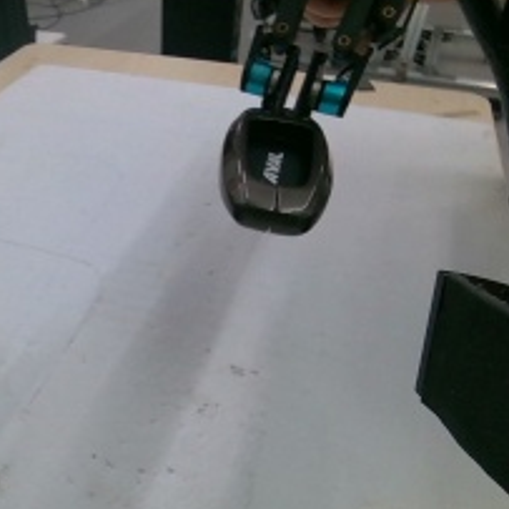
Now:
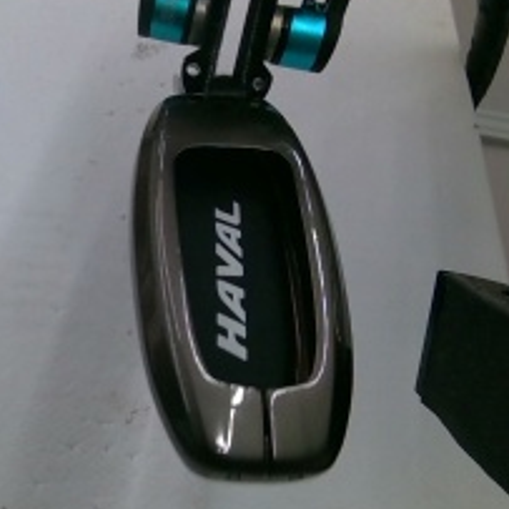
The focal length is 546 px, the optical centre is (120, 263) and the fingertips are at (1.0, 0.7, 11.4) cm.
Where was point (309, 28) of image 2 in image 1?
[335, 91]
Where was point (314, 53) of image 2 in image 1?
[338, 105]
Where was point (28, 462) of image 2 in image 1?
[117, 427]
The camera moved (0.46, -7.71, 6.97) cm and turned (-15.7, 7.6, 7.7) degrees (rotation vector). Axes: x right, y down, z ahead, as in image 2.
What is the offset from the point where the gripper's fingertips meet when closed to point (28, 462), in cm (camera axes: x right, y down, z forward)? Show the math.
In image 1: (117, 427)
Lens distortion: small
Corrected for the turn = (117, 427) rotated by (15.7, -7.6, -7.7) degrees = (57, 277)
Shift in y = 277 − 462 = -185 px
Pixels from centre = 277 − 263 = 14 px
Depth = (focal length × move down − pixels from centre × move ahead) ÷ shift = (546 × (-7.71) − 14 × 6.97) ÷ (-185) = (-4209.66 − 97.58) ÷ (-185) = -4307.24 ÷ (-185) = 23.3 cm
Right of the camera = (x − centre x) × depth ÷ focal length = (28 − 120) × 23.3 ÷ 546 = -3.9 cm
Down from the camera = (y − centre y) × depth ÷ focal length = (462 − 263) × 23.3 ÷ 546 = 8.5 cm
Offset = (right, down, depth) − fingertips = (-3.9, 8.5, 23.3) − (1.0, 0.7, 11.4) = (-4.9, 7.8, 11.9) cm
Between the fingers? no
